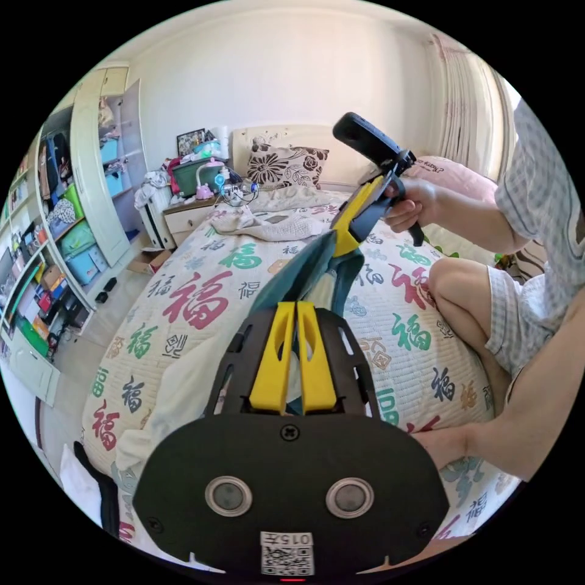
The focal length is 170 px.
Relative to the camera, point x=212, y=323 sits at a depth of 38.9 cm.
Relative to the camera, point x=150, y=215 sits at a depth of 113.7 cm.
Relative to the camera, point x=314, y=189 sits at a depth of 105.4 cm.
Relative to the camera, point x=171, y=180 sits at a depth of 106.8 cm.
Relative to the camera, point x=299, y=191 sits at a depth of 103.4 cm.
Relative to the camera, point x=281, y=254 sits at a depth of 60.3 cm.
